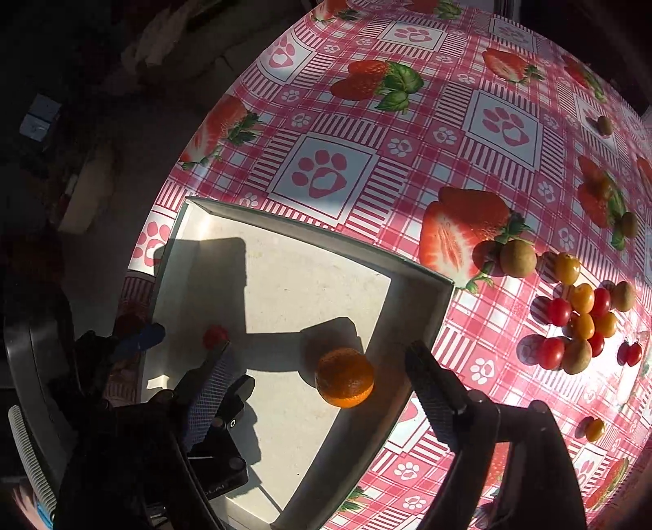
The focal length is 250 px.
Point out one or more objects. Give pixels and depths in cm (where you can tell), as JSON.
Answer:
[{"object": "orange", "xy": [345, 376], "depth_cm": 13.2}, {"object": "strawberry-print tablecloth", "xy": [366, 135], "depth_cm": 18.3}, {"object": "shallow white tray", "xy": [424, 322], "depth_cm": 15.3}, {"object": "red tomato", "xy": [215, 335]}]

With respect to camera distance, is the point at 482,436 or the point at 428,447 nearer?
the point at 482,436

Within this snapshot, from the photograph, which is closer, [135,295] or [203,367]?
[203,367]

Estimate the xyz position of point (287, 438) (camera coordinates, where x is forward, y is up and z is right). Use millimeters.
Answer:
(169, -127, -26)

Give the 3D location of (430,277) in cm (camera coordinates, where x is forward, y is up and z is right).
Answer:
(13.1, 0.0, 6.2)

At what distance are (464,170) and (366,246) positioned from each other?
0.354ft

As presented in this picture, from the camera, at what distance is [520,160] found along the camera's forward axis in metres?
0.140

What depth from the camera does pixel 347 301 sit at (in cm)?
17.0

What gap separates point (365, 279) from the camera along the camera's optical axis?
0.169 metres

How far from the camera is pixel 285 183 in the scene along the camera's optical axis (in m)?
0.200

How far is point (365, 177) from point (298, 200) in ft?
0.185

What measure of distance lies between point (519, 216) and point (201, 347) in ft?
0.938

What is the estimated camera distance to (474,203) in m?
0.152

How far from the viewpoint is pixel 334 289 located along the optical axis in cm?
17.4

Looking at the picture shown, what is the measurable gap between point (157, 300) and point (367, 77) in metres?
0.293

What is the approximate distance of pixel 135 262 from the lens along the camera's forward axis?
0.193 metres

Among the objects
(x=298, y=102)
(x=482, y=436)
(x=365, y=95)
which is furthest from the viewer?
(x=298, y=102)

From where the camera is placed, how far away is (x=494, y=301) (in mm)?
142
